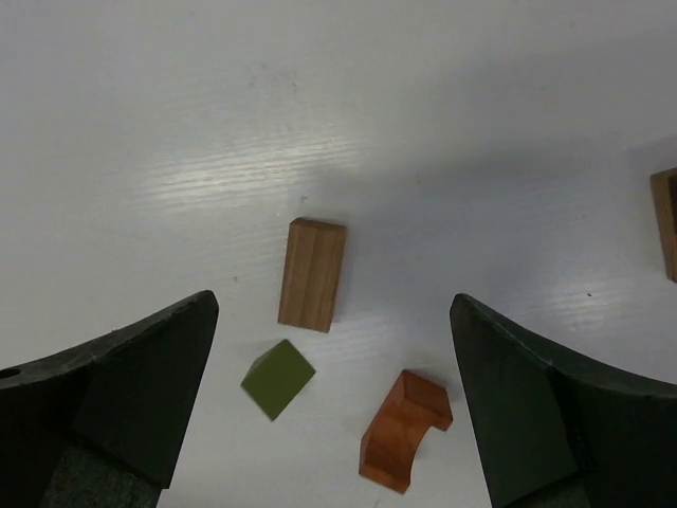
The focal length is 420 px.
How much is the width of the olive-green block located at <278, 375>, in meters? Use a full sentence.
The width across the olive-green block located at <278, 375> works out to 0.037 m.

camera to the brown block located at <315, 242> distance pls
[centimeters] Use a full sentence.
From where the picture was taken, the brown block located at <315, 242> is about 22.2 cm away.

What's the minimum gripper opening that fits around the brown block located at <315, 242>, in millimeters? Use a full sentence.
The physical width of the brown block located at <315, 242> comes out to 30 mm.

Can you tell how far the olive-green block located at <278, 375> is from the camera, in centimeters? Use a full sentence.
In this image, the depth of the olive-green block located at <278, 375> is roughly 24.6 cm.

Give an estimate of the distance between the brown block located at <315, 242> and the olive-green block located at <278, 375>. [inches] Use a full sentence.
As the crow flies, the brown block located at <315, 242> to the olive-green block located at <278, 375> is 3.3 in.

